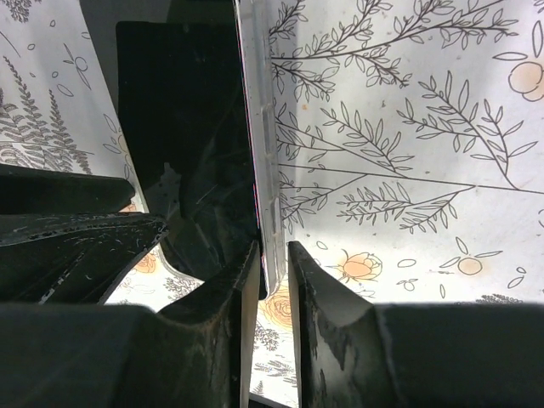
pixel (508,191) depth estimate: 12 centimeters
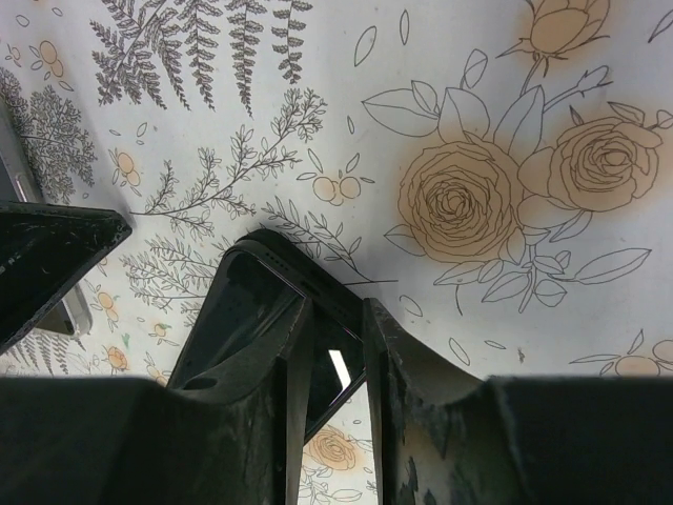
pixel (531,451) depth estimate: 3 centimeters
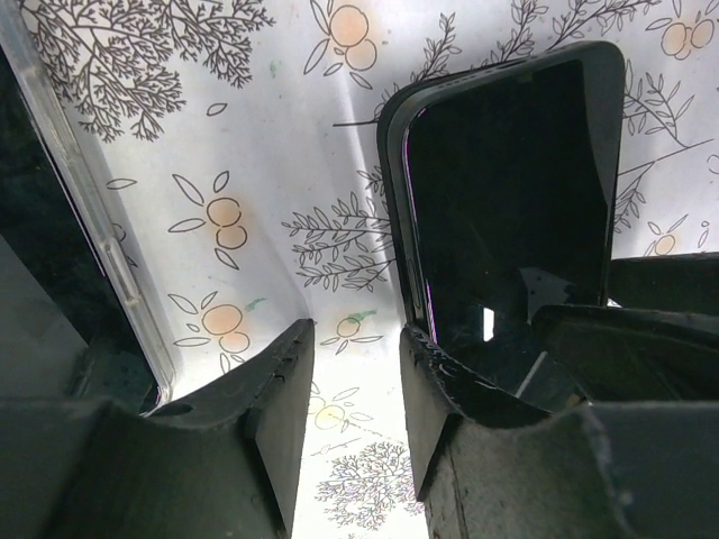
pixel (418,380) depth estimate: 10 centimeters
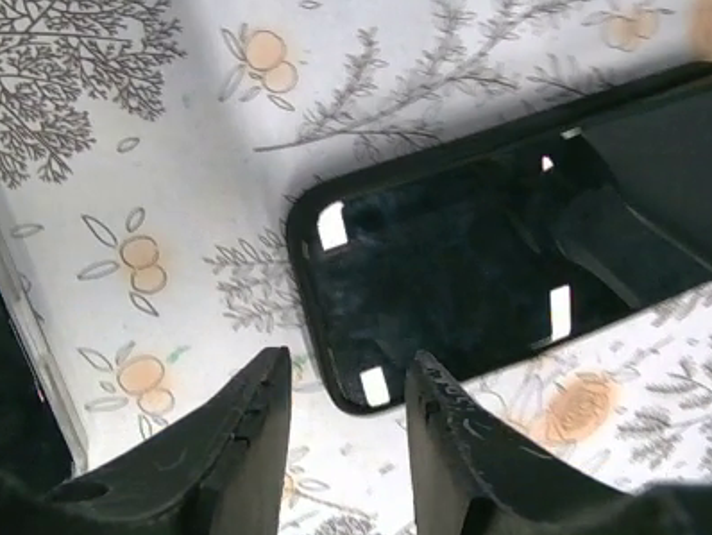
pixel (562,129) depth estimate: 20 centimeters
